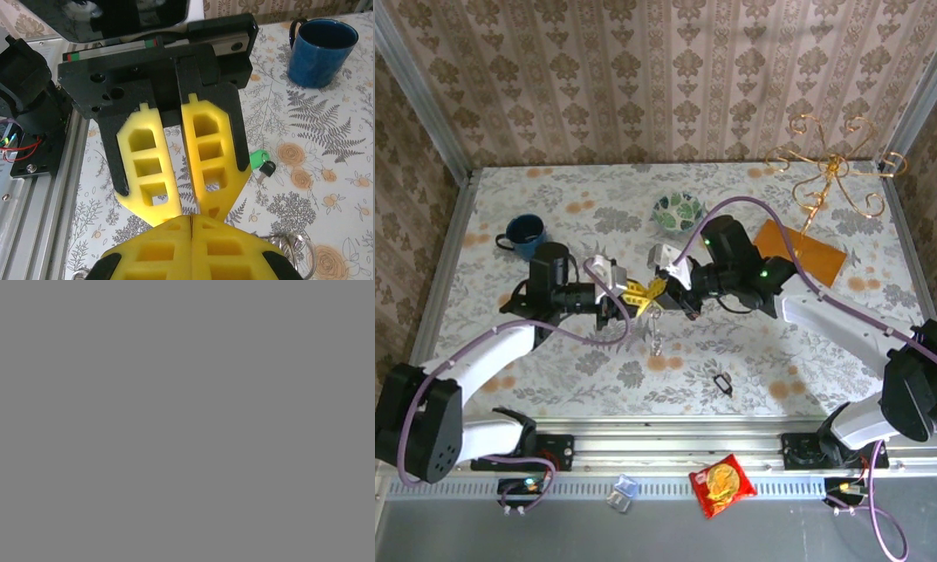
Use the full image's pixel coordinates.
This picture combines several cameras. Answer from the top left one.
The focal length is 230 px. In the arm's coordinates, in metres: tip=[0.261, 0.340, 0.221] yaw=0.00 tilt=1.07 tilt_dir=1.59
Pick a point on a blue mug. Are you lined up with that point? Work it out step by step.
Blue mug: pixel (320, 52)
Where the gripper would land if it went straight down: (196, 276)
Gap right in the image ≈ 0.201 m
Gap up in the image ≈ 0.283 m
Image right, in the arm's axes = (cos(yaw), sin(yaw)) = (cos(0.00), sin(0.00)) = (1.000, 0.000)
Image up, in the arm's axes = (-sin(yaw), cos(yaw)) = (0.000, 1.000)
Move = gap right * image right + gap up * image up = 0.201 * (1.000, 0.000) + 0.283 * (0.000, 1.000) = (0.201, 0.283) m
Target = tip + move = (0.261, 0.340) + (0.201, 0.283) = (0.462, 0.623) m
Length of the move = sqrt(0.201^2 + 0.283^2) = 0.347 m
Lined up (within 0.02 m)? 0.347 >= 0.02, so no
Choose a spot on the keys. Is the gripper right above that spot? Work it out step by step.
Keys: pixel (259, 160)
Where the gripper would land if it went straight down: (196, 276)
Gap right in the image ≈ 0.097 m
Gap up in the image ≈ 0.143 m
Image right, in the arm's axes = (cos(yaw), sin(yaw)) = (cos(0.00), sin(0.00)) = (1.000, 0.000)
Image up, in the arm's axes = (-sin(yaw), cos(yaw)) = (0.000, 1.000)
Move = gap right * image right + gap up * image up = 0.097 * (1.000, 0.000) + 0.143 * (0.000, 1.000) = (0.097, 0.143) m
Target = tip + move = (0.261, 0.340) + (0.097, 0.143) = (0.358, 0.483) m
Length of the move = sqrt(0.097^2 + 0.143^2) = 0.173 m
Lined up (within 0.02 m)? 0.173 >= 0.02, so no
